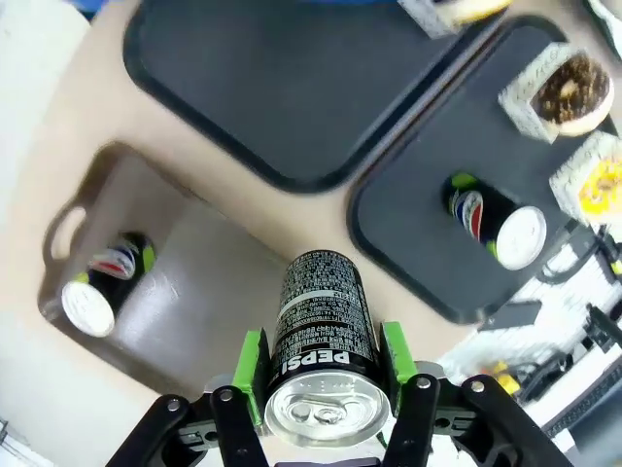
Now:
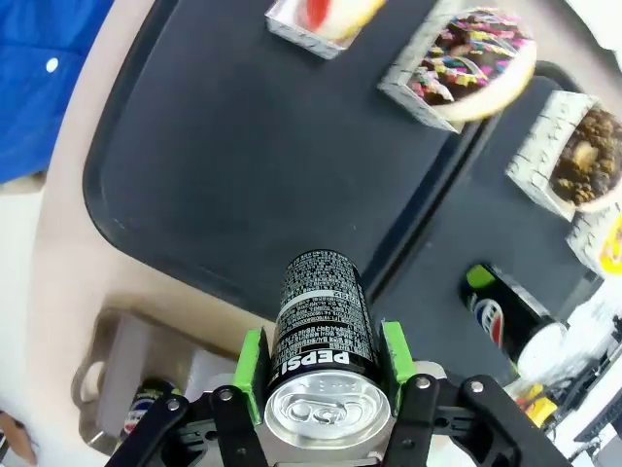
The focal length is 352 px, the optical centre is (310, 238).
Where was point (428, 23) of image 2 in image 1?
out of view
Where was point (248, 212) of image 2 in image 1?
[265, 72]
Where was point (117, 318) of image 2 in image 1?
[115, 160]
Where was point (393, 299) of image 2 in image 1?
[380, 186]
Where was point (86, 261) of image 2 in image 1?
[104, 100]
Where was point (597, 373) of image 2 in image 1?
[562, 368]
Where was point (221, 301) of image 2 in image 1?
[220, 154]
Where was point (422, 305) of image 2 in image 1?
[406, 202]
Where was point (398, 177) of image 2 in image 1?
[401, 70]
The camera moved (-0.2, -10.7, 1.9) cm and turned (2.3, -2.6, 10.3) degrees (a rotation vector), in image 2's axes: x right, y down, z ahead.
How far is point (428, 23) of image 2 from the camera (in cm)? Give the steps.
In image 1: out of view, so can't triangulate
Depth by eye ~ 22.1 cm
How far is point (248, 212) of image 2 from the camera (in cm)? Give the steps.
In image 1: (265, 72)
Lens distortion: too large to triangulate
Depth by eye ~ 27.6 cm
